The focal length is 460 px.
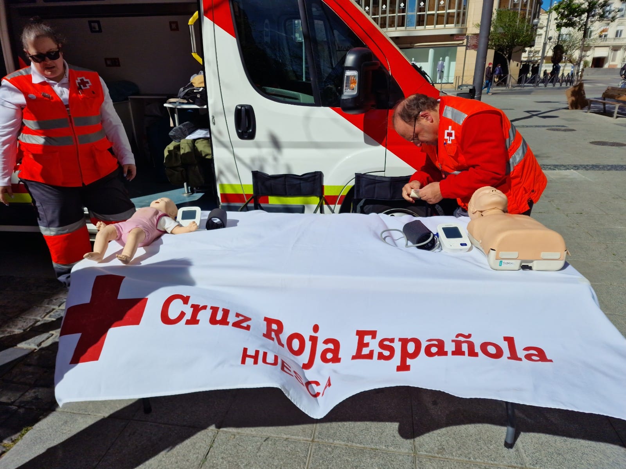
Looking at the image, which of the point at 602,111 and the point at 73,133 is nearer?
the point at 73,133

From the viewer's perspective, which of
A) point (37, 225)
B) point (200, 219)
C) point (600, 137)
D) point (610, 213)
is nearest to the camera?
point (200, 219)

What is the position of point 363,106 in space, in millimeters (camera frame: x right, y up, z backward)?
(364, 919, -3266)

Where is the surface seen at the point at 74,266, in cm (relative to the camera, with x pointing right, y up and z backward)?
(-120, -16, -229)

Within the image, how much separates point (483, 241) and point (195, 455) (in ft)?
5.68

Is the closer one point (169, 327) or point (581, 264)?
point (169, 327)

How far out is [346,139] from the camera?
3.56m

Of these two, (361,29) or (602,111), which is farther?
(602,111)

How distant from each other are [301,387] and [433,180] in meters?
1.86

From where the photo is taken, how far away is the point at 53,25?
591cm

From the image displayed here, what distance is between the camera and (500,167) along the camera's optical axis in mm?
2518

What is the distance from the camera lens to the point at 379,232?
259 cm

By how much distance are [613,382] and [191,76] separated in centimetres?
616

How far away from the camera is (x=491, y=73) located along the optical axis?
94.5ft

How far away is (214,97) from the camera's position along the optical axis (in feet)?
11.7

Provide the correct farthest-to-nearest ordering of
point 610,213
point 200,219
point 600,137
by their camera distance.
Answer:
1. point 600,137
2. point 610,213
3. point 200,219

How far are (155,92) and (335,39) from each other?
4.10m

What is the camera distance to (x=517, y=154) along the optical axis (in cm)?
268

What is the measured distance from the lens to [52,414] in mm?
2523

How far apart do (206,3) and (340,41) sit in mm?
1029

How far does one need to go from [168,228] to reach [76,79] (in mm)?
1376

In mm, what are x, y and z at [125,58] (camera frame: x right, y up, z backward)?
(-2636, 2476, -6395)

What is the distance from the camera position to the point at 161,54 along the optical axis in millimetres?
6293
